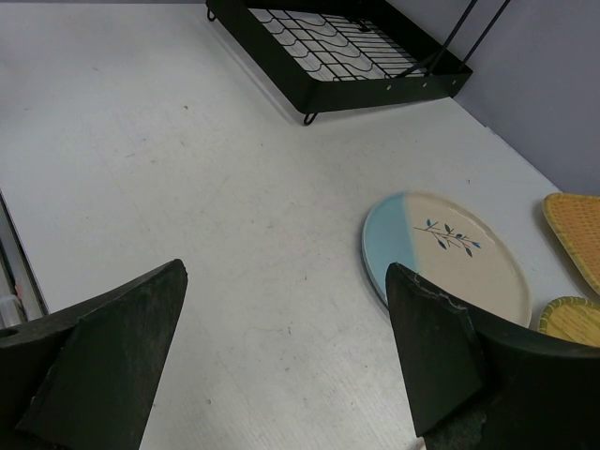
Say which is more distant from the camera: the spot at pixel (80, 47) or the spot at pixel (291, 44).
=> spot at pixel (291, 44)
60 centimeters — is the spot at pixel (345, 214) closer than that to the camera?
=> yep
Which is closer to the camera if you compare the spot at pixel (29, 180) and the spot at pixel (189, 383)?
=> spot at pixel (189, 383)
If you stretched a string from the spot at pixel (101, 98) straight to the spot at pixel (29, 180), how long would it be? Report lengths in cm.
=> 14.0
